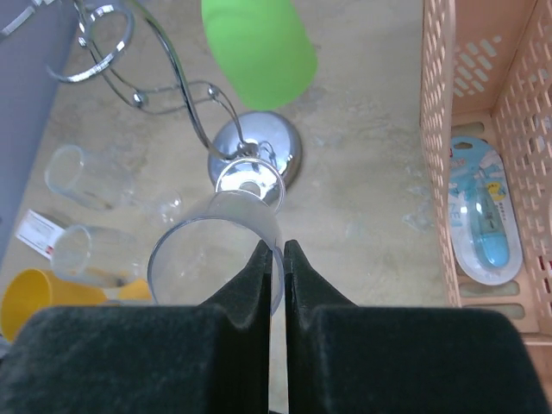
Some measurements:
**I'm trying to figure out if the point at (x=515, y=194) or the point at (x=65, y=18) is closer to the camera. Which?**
point at (x=515, y=194)

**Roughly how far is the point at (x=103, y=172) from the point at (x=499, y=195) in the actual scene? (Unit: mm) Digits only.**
463

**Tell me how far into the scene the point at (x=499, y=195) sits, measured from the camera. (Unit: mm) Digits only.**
372

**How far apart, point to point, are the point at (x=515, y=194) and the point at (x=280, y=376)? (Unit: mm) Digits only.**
340

